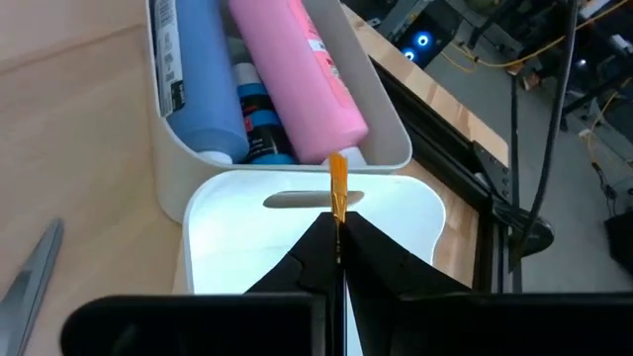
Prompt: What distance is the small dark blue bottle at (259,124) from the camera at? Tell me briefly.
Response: 20.8 centimeters or so.

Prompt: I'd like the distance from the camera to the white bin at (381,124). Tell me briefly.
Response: The depth is 20.7 centimeters.

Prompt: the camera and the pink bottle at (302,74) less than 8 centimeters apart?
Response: nope

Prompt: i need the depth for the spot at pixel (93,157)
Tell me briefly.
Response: Maybe 18.2 centimeters.

